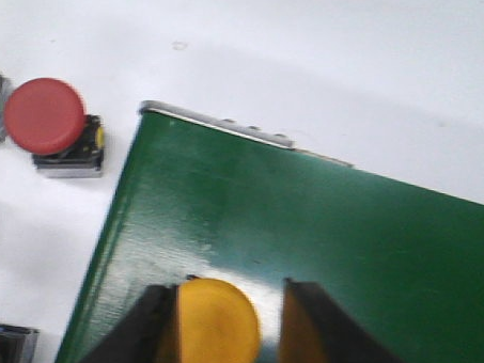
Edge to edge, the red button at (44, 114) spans 4cm.
